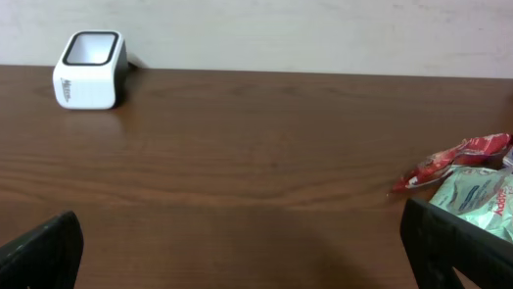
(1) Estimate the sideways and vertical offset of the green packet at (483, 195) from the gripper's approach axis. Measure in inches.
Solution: Right by 9.1 in / down by 4.6 in.
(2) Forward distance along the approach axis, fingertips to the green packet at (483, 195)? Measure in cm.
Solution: 16.6 cm.
